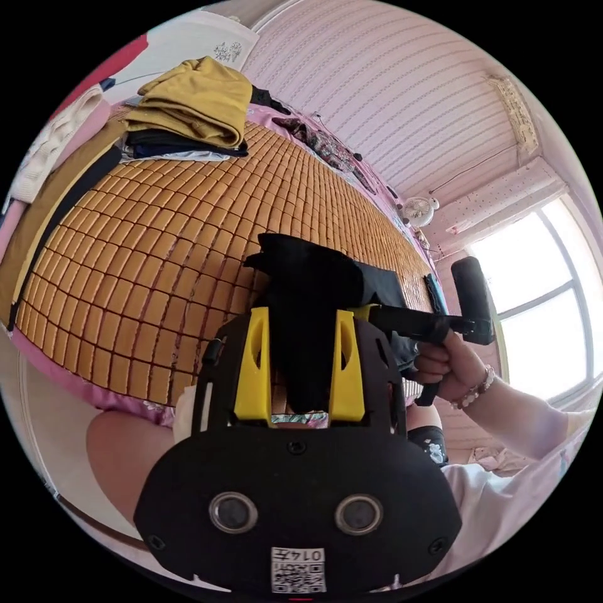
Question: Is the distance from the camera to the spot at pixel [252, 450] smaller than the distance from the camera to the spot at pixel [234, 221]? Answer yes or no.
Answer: Yes.

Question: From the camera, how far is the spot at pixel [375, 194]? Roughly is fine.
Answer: Roughly 814 millimeters.

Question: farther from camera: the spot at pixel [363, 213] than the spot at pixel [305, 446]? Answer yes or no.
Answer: Yes.

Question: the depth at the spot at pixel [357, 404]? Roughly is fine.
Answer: Roughly 64 millimeters.

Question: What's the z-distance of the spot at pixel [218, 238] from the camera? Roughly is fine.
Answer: Roughly 205 millimeters.

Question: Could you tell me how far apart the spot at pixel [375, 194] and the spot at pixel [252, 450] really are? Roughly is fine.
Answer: Roughly 1107 millimeters.

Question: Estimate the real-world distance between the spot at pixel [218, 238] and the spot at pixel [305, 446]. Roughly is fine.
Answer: Roughly 237 millimeters.

